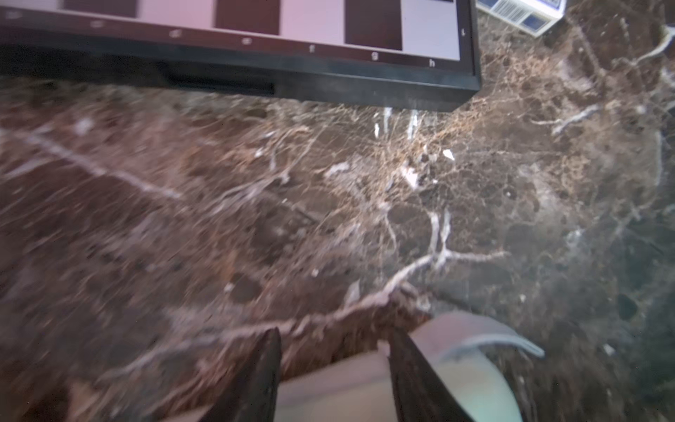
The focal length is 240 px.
1. What's the left-right separation from the fingertips to the shell located at x=475, y=395?
Right by 6.6 centimeters
2. in gripper-cam coordinates, is the shell located at x=475, y=395 an up move or a down move?
Down
